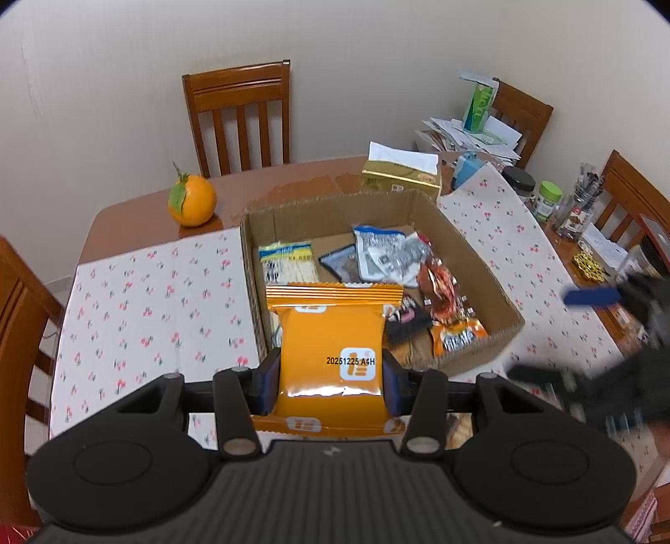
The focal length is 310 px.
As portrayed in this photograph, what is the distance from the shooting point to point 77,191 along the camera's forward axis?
96.4 cm

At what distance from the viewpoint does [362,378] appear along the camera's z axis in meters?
0.129

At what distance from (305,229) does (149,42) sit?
1004 mm

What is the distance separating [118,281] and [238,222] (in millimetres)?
208

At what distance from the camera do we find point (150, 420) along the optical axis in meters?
0.062

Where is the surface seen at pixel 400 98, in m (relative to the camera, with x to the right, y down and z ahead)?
(0.307, -0.810, 1.186)

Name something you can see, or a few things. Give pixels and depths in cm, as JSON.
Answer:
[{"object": "wooden table", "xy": [126, 213], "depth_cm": 48.6}, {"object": "flowery cloth", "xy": [160, 300], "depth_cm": 35.9}, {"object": "cardboard box", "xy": [460, 262], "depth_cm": 36.1}]

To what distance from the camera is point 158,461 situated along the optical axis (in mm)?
49

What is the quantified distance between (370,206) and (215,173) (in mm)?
913

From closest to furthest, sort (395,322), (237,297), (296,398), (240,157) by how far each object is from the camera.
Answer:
(296,398), (395,322), (237,297), (240,157)

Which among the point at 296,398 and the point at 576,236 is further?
the point at 576,236

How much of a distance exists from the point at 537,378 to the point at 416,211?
0.335m

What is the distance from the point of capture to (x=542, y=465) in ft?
0.147

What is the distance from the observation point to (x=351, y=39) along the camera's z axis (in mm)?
937

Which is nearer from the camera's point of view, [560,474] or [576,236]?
[560,474]

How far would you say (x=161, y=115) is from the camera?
920mm

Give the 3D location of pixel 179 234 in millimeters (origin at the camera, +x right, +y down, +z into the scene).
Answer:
(-240, -72, 445)

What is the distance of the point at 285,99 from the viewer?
99.5cm
